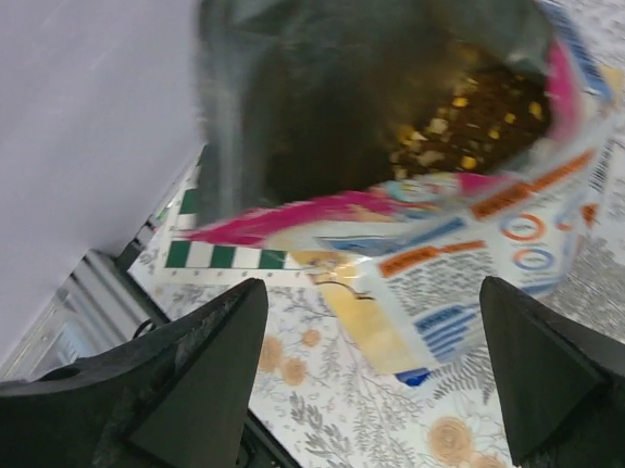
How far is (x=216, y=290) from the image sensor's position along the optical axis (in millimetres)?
590

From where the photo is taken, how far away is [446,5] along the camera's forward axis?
32.6 cm

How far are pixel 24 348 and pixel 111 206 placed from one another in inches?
9.21

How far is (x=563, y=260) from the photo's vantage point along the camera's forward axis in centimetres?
27.2

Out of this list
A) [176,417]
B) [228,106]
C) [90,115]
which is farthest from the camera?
[90,115]

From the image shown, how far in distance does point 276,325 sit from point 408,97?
0.285m

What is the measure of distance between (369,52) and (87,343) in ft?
1.800

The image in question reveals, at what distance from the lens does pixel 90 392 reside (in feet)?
0.218

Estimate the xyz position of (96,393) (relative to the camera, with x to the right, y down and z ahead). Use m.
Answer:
(-0.029, 0.021, 0.067)

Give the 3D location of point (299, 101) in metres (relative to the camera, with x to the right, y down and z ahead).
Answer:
(-0.007, -0.085, 0.303)

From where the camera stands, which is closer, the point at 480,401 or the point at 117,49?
the point at 480,401

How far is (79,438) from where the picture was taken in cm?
6.3

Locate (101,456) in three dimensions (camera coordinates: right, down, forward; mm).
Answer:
(-28, 30, 67)

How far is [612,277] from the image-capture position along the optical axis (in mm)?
379

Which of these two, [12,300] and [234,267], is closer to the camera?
[234,267]

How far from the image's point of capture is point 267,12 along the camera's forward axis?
25.8 centimetres

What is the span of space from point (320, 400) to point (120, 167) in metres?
0.435

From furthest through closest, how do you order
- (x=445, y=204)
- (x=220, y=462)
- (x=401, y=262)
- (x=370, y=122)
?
1. (x=370, y=122)
2. (x=401, y=262)
3. (x=445, y=204)
4. (x=220, y=462)

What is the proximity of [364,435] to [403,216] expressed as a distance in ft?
1.043

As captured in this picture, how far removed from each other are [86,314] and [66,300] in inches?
2.10

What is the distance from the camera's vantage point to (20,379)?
2.314 feet

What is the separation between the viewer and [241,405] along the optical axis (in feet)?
0.419

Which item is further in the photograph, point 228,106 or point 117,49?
point 117,49
